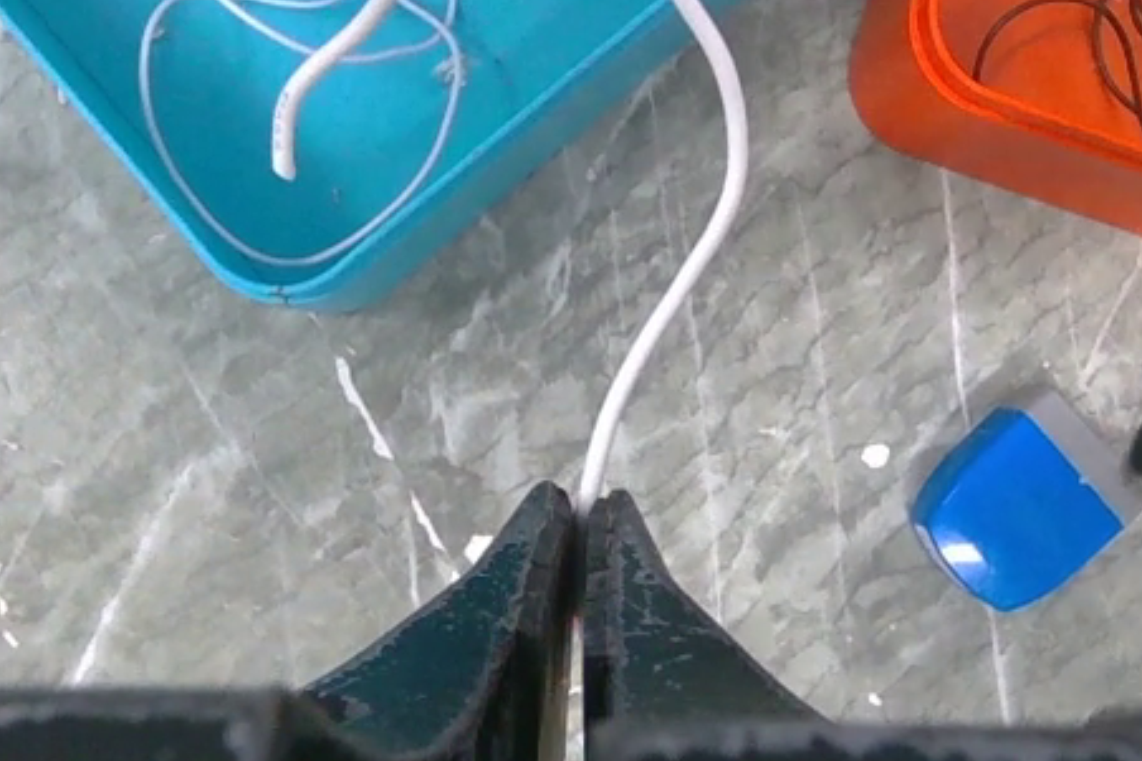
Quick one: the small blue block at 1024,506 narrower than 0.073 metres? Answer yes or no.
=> yes
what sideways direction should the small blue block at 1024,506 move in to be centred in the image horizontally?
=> left
